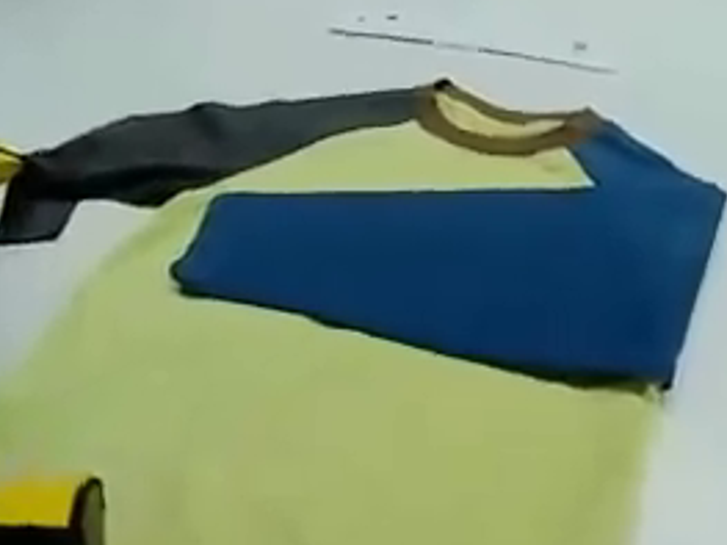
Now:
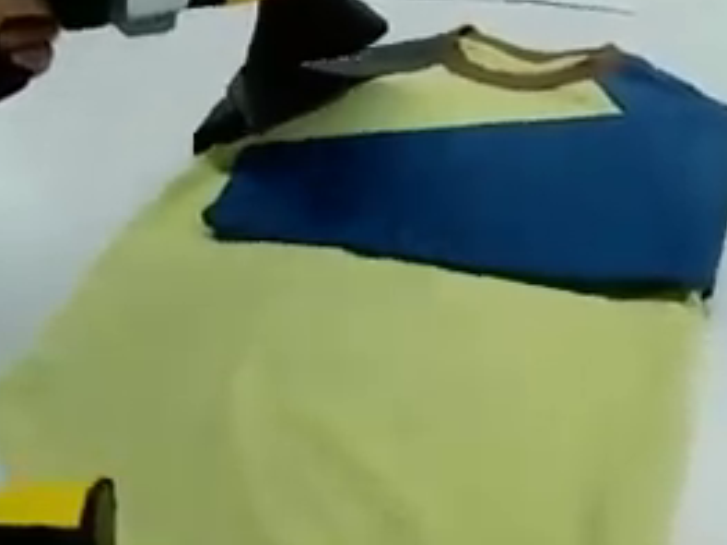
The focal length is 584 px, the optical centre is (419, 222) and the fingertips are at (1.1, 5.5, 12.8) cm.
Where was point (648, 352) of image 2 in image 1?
[603, 444]
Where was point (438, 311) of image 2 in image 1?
[395, 389]
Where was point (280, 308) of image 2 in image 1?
[240, 373]
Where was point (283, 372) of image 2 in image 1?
[239, 440]
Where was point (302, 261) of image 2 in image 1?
[264, 325]
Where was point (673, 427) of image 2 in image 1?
[623, 518]
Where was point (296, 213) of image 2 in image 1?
[262, 273]
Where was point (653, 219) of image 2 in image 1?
[617, 304]
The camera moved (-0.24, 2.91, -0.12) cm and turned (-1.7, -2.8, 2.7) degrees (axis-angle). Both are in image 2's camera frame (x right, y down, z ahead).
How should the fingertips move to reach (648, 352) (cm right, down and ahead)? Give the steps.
In image 1: (603, 444)
Lens distortion: too large to triangulate
Depth by eye ≈ 22.8 cm
Right of the camera ≈ 9.6 cm
Down from the camera ≈ 5.5 cm
From the fingertips = (right, down, depth) − fingertips = (9.6, 5.5, 22.8) − (1.1, 5.5, 12.8) = (8.5, 0.0, 10.0) cm
Between the fingers? no
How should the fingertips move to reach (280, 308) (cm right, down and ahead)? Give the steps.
In image 1: (240, 373)
Lens distortion: too large to triangulate
Depth by eye ≈ 29.0 cm
Right of the camera ≈ -7.1 cm
Down from the camera ≈ 4.4 cm
From the fingertips = (right, down, depth) − fingertips = (-7.1, 4.4, 29.0) − (1.1, 5.5, 12.8) = (-8.2, -1.1, 16.2) cm
Between the fingers? no
